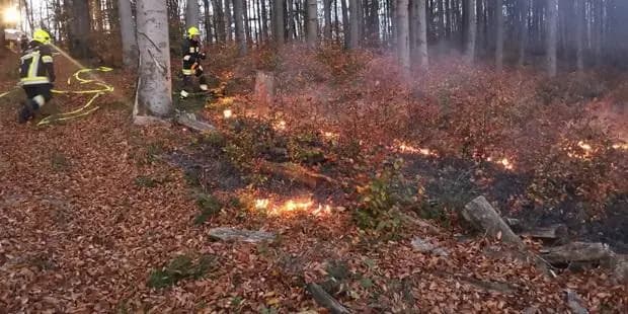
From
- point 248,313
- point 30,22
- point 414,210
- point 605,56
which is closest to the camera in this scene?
point 248,313

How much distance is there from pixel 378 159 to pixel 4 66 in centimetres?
1346

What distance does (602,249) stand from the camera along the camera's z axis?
609 cm

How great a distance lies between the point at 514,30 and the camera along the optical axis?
3809cm

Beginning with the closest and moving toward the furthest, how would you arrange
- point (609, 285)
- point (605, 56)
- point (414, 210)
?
point (609, 285) < point (414, 210) < point (605, 56)

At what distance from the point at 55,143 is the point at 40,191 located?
2.36 m

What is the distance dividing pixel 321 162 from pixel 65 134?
5.65 metres

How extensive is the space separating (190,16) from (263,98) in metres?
6.16

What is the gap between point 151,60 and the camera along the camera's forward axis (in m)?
10.2

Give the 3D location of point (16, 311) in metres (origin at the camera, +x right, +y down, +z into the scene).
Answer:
(-2.93, 1.52, 4.76)

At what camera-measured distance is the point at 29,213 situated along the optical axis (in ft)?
22.8

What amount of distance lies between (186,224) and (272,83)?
6.67m

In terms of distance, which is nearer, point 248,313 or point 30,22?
point 248,313

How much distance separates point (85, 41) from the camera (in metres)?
16.7

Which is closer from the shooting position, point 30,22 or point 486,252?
point 486,252

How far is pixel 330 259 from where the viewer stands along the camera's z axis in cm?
561

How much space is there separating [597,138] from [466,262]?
19.8 feet

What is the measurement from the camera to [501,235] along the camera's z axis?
651cm

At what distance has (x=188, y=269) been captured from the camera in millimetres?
5422

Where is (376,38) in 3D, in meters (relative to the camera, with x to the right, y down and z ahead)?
(3.88, -7.34, 29.98)

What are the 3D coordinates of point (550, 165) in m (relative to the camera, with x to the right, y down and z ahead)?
(4.44, 0.16, 9.05)

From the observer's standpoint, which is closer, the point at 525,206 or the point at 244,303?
the point at 244,303

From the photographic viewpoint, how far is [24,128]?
1052 cm
